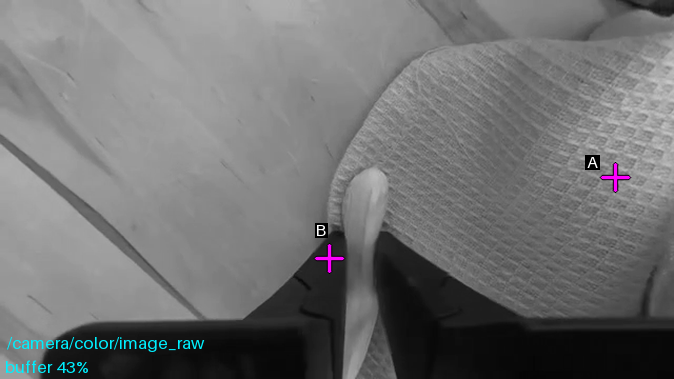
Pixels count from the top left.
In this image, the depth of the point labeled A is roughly 88 millimeters.
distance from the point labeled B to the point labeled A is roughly 78 millimeters
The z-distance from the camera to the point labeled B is 86 millimeters.
